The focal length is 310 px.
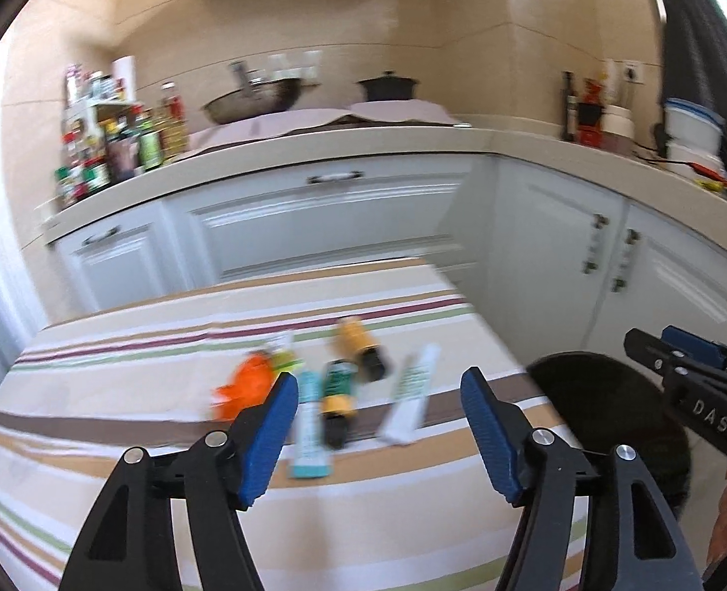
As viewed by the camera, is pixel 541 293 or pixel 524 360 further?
pixel 524 360

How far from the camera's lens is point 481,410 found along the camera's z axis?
3.72 inches

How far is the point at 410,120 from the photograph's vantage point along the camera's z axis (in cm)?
62.9

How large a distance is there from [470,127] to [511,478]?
794mm

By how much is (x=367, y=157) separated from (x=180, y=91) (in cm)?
89.6

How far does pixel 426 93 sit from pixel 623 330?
1.137 metres

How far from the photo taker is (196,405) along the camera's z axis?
229 millimetres

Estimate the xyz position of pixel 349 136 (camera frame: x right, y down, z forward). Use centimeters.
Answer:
(-3.3, -33.5, 58.9)

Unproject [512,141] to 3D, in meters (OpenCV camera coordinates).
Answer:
(0.342, -0.361, 0.591)

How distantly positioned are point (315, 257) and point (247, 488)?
0.692 metres

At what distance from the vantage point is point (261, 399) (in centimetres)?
20.4

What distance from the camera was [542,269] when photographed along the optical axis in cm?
62.4

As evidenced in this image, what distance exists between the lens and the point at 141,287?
2.083ft

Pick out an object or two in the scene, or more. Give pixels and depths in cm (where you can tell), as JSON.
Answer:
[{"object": "white tube", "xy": [411, 394], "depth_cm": 22.2}, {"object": "dark pot", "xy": [387, 86], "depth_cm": 77.5}, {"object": "striped tablecloth", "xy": [99, 429]}, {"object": "beige L-shaped counter", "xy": [425, 139], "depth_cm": 62.4}, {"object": "orange wrapper", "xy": [244, 389], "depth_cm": 20.0}, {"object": "black cap", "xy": [376, 365], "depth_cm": 24.3}]

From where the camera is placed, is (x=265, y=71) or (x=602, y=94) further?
(x=265, y=71)

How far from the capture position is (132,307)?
1.255ft

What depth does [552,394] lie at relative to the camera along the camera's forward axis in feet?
1.151

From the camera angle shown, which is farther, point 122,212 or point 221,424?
point 122,212
